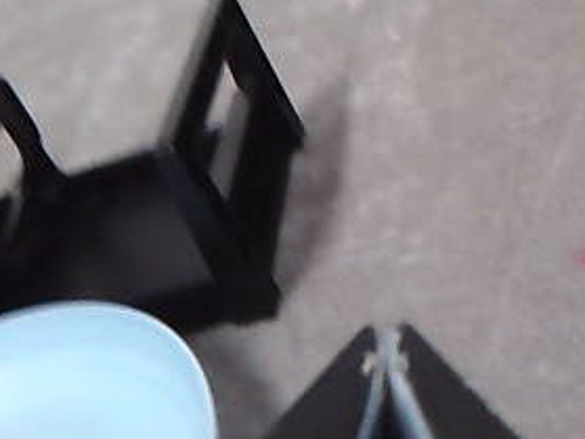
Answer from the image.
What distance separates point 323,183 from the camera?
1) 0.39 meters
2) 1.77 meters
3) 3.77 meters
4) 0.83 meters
1)
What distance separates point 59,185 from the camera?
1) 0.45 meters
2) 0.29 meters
1)
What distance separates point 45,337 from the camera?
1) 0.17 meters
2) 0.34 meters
2)
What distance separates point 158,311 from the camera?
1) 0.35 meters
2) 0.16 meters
1)
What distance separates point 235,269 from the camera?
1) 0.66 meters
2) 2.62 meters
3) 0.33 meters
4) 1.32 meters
3)
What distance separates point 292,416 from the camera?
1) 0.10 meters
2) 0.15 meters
1)
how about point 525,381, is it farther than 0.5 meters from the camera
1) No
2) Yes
1)
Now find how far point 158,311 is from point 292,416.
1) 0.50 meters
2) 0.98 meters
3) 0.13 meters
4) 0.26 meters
4)
